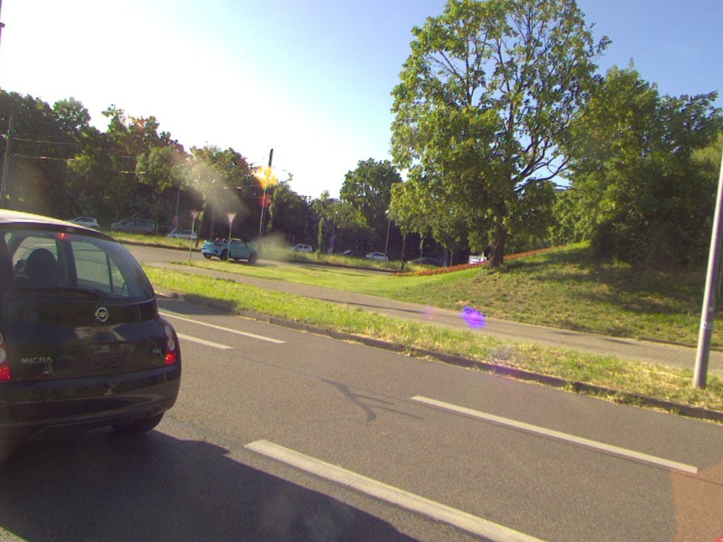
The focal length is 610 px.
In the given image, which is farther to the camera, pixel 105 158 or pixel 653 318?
pixel 105 158

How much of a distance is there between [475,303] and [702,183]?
828cm

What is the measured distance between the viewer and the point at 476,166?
21.1 metres

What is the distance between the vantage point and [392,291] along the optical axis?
25.0 meters

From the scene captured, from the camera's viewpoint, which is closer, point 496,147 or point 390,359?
point 390,359

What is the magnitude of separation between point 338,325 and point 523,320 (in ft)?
24.7

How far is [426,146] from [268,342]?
1504cm

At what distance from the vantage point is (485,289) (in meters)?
22.1

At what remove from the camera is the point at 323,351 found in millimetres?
9972

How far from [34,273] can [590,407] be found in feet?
22.9

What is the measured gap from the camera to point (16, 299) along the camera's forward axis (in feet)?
11.2

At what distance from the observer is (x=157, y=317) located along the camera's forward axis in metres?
4.28

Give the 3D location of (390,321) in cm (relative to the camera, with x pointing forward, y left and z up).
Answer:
(1415, -66, -112)

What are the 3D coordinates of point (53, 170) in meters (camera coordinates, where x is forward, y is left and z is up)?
(62.82, 32.32, 10.15)

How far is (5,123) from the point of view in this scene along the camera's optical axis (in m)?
60.3

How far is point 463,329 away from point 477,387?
21.3 ft

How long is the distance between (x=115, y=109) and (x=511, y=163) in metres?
66.8

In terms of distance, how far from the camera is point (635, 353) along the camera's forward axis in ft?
43.4

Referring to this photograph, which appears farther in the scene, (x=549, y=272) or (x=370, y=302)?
(x=549, y=272)

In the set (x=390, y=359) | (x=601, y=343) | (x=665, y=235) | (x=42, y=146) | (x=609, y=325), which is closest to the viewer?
(x=390, y=359)

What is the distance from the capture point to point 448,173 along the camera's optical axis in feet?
72.3

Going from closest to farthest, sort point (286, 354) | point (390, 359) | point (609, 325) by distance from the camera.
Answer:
point (286, 354), point (390, 359), point (609, 325)

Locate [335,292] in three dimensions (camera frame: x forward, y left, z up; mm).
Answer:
(23615, 1015, -810)
